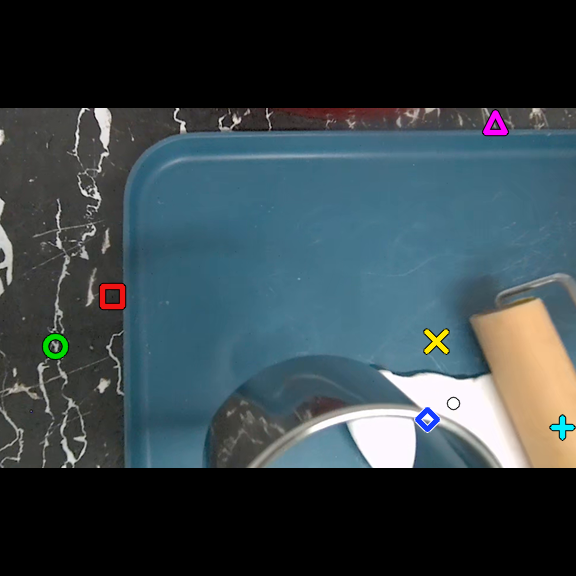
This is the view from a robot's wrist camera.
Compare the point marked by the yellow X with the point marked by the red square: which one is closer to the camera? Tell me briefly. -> That would be the point marked by the red square.
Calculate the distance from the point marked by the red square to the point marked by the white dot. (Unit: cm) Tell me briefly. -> Somewhere around 18.0 centimeters.
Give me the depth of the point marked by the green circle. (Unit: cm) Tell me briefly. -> Its depth is about 17.5 centimeters.
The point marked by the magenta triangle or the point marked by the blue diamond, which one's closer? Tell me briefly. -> I'd say the point marked by the blue diamond.
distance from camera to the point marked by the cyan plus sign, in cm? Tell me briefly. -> It's roughly 20.8 centimeters from the lens.
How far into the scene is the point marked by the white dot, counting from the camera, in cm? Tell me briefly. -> 21.9 centimeters from the camera.
